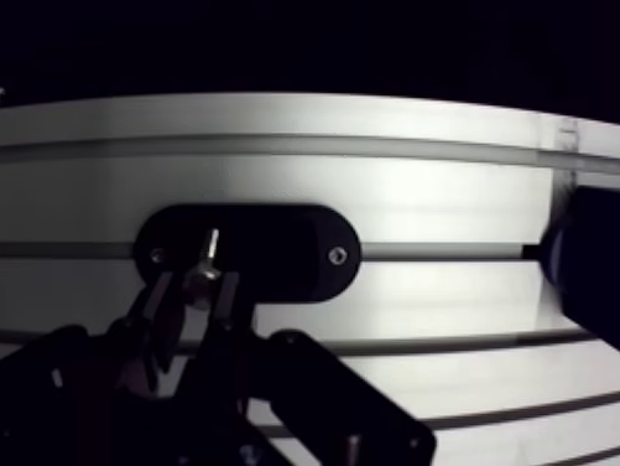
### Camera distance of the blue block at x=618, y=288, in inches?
Looks like 7.6 inches.

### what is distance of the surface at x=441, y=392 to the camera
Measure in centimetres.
24.4 centimetres.

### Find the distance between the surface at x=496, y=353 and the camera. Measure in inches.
Around 9.6 inches.

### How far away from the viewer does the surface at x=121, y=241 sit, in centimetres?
Close to 21.6 centimetres.

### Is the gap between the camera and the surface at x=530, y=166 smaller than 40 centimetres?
Yes

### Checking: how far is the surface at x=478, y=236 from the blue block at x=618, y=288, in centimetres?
Approximately 7.8 centimetres.

